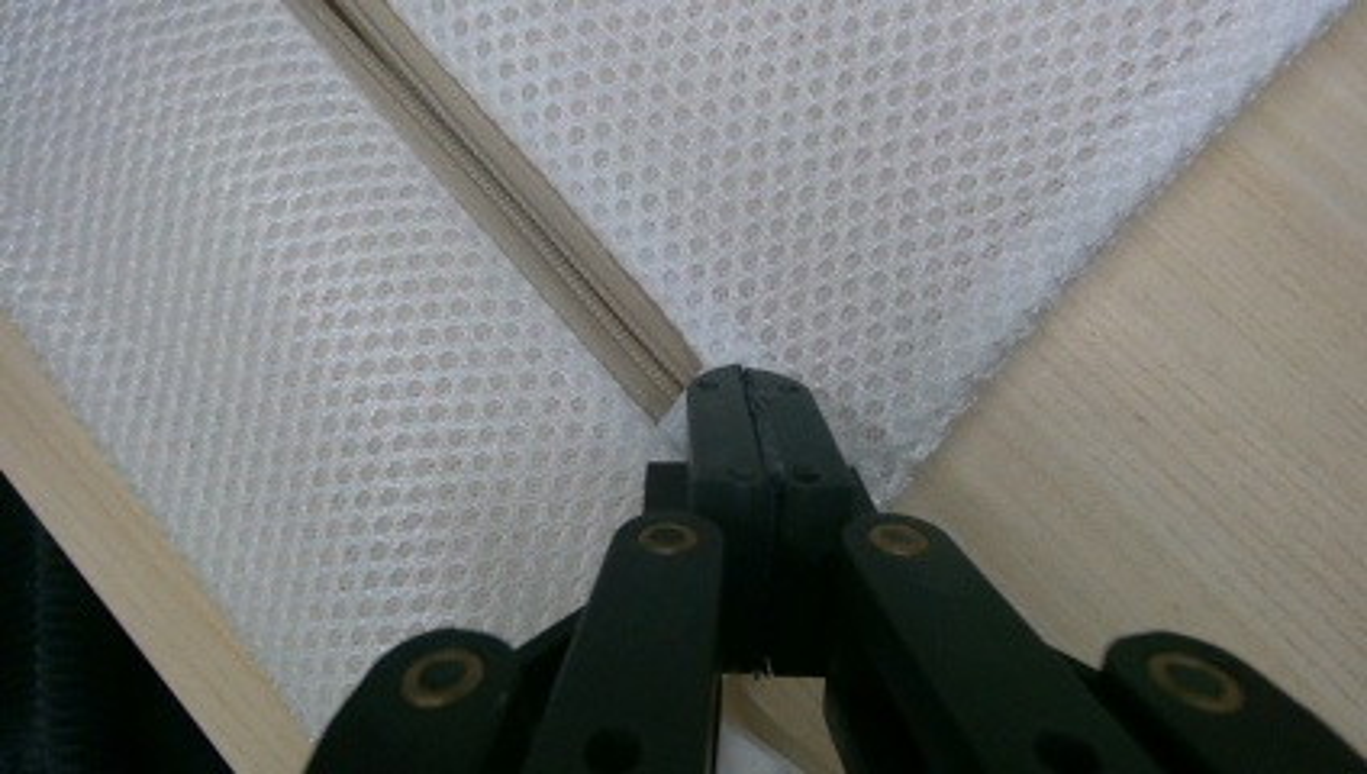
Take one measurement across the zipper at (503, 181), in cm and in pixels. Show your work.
Physical size ≈ 1.3 cm
Edge pixels: (470, 211), (526, 162)
Size in the image = √((526 - 470)² + (211 - 162)²) = 74 px
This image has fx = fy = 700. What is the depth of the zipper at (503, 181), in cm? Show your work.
Depth = focal length · physical size / size in the image = 700 · 1.3 / 74 = 12.3 cm
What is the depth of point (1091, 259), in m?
0.109
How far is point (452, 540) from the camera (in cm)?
11.5
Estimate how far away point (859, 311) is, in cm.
9.8
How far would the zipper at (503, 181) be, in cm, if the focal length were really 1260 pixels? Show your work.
Depth = focal length · physical size / size in the image = 1260 · 1.3 / 74 = 22.1 cm
